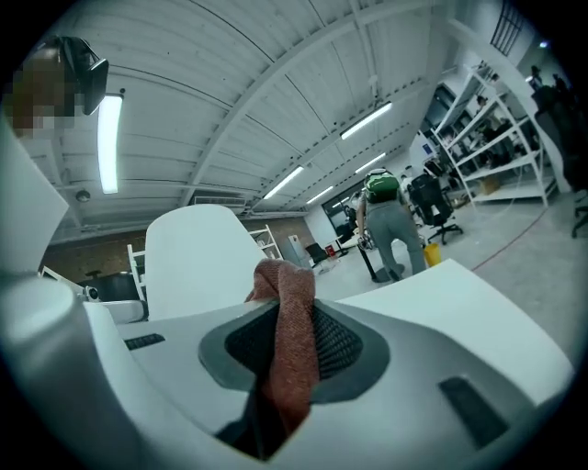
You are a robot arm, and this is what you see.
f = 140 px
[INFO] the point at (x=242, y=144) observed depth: 203cm.
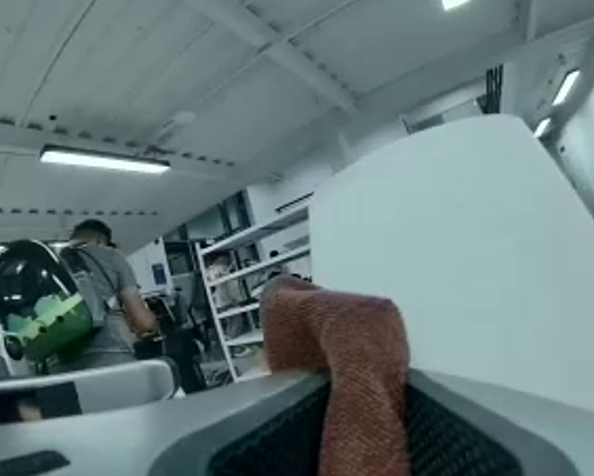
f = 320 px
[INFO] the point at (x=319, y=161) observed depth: 535cm.
